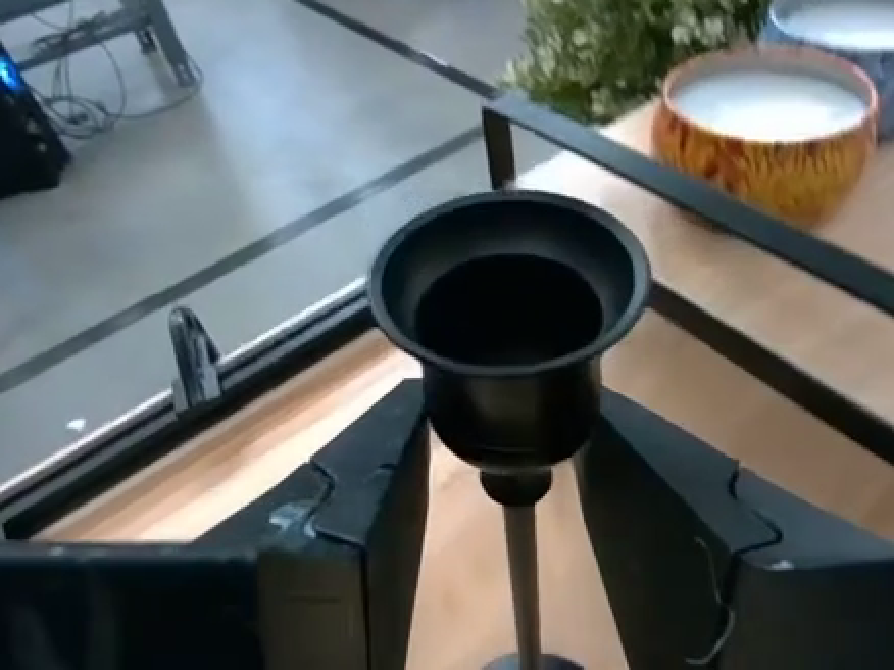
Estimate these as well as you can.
Input: From the tips of the fingers, how far is it to the tallest holder at (511, 272), in mm?
Output: about 27 millimetres
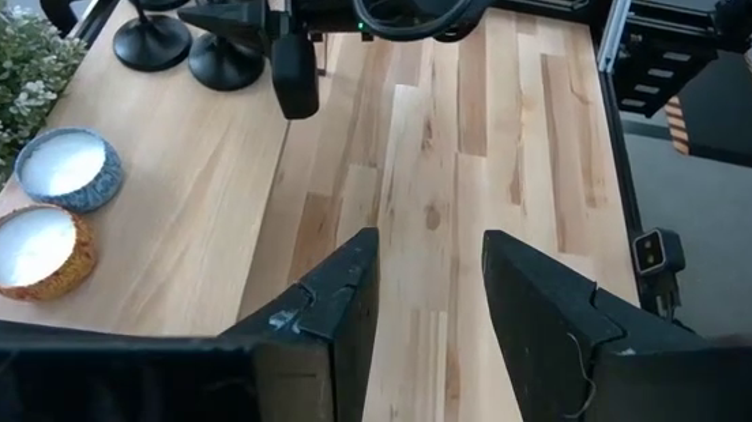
Input: From the tips of the fingers, how far is it to the blue-patterned candle tin at (68, 162), in mm?
Output: about 322 millimetres
